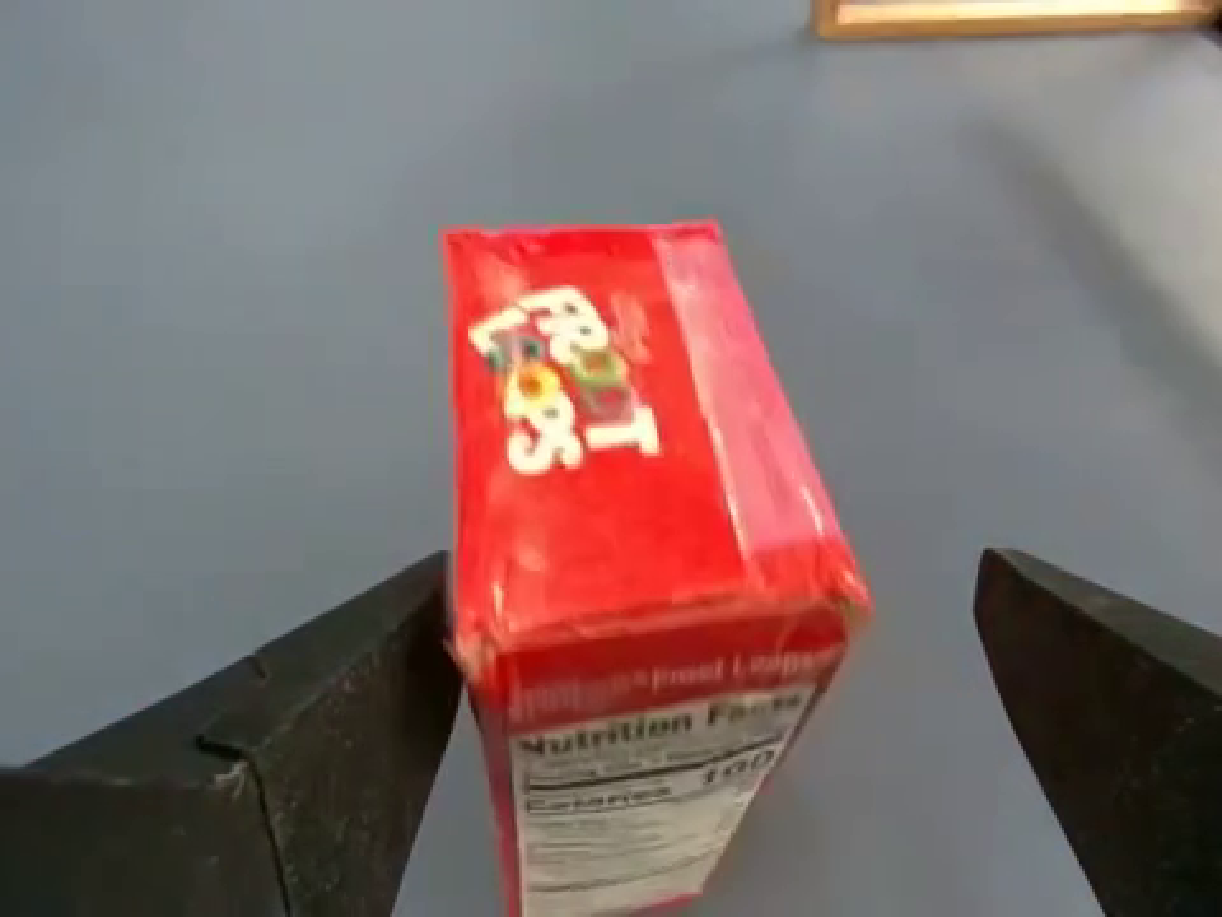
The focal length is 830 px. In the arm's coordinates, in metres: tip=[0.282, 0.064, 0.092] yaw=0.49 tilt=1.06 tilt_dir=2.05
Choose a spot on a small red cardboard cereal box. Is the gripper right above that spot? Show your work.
Small red cardboard cereal box: at (663, 599)
Spot straight below the gripper: (743, 593)
Offset right in the picture ≈ -0.011 m
Offset up in the picture ≈ -0.014 m
Picture right, in the arm's axes = (cos(yaw), sin(yaw)) = (cos(0.49), sin(0.49)) = (0.882, 0.471)
Picture up, in the arm's axes = (-sin(yaw), cos(yaw)) = (-0.471, 0.882)
Move = offset right * picture right + offset up * picture up = -0.011 * (0.882, 0.471) + (-0.014) * (-0.471, 0.882) = (-0.003, -0.018) m
New position = tip + move = (0.282, 0.064) + (-0.003, -0.018) = (0.279, 0.046) m
Length of the move = sqrt((-0.003)^2 + (-0.018)^2) = 0.018 m
Lined up (within 0.02 m)? 0.018 < 0.02, so yes
